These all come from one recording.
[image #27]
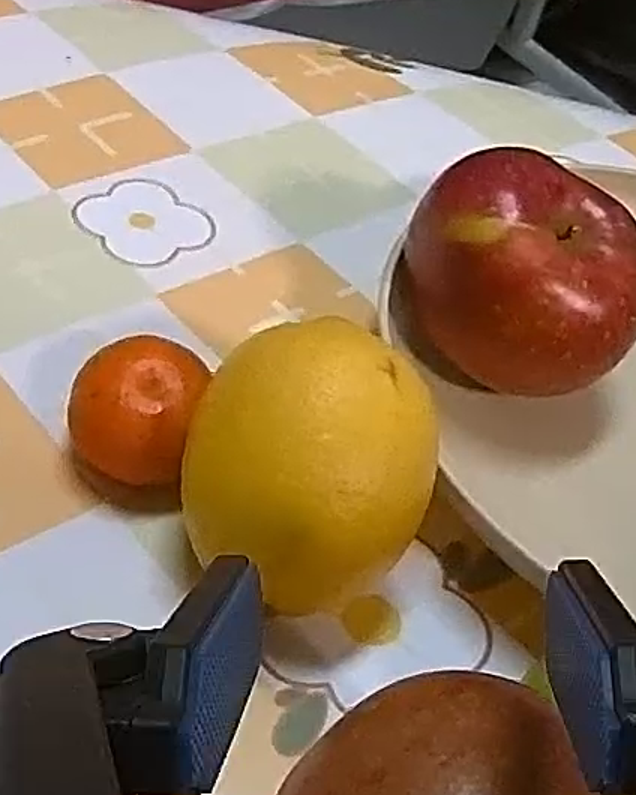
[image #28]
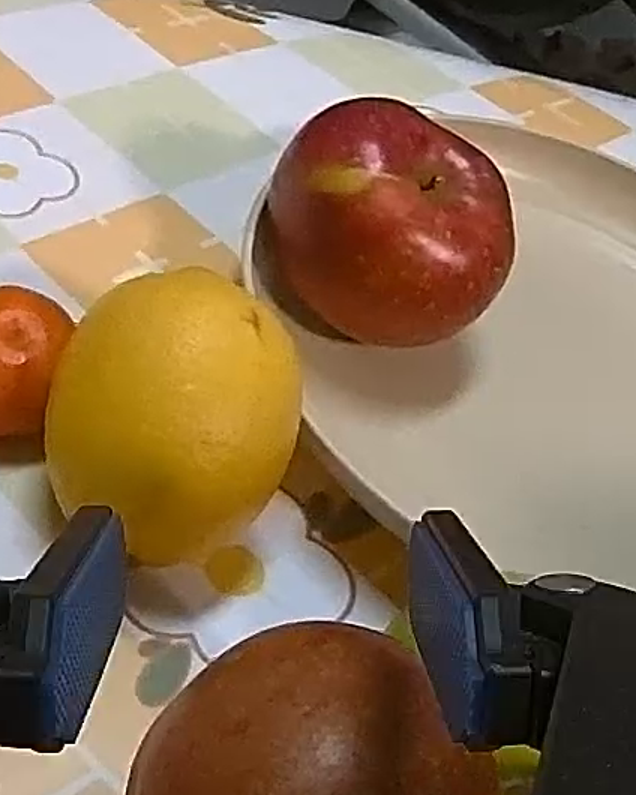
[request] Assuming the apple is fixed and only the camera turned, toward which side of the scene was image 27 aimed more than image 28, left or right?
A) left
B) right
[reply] A
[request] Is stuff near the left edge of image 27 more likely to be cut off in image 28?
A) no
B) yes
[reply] B
